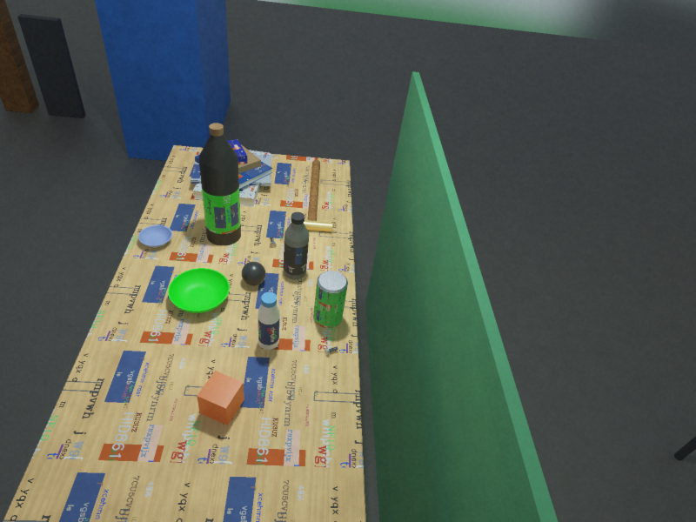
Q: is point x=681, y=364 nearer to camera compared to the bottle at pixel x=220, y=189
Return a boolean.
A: false
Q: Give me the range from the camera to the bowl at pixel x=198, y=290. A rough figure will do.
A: 1.1 m
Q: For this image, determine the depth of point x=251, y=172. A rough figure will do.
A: 1.4 m
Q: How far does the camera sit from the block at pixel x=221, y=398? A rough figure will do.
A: 0.9 m
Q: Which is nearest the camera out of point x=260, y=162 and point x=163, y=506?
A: point x=163, y=506
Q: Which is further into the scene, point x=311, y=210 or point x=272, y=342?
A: point x=311, y=210
